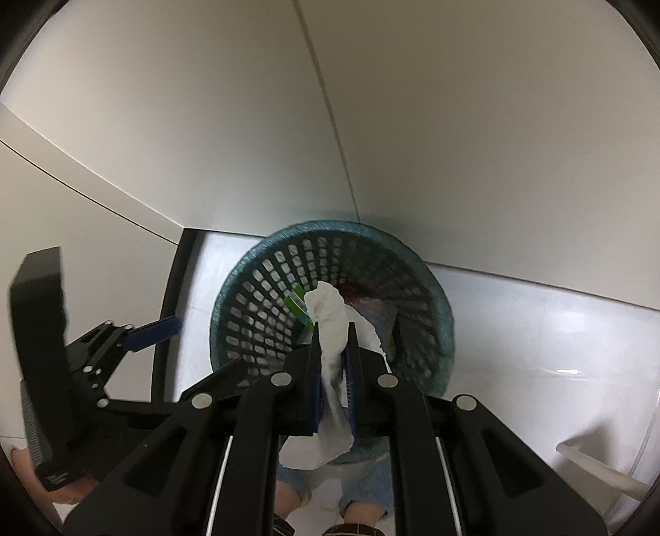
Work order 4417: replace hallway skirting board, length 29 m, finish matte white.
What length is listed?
29 m
60 cm — is pixel column 438, row 259 closer than that to the camera?
yes
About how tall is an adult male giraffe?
About 5 to 5.5 metres
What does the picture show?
A black gripper holds a crumpled white tissue over a dark green plastic basket on a pale, shiny floor beside white panels.
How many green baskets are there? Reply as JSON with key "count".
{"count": 1}
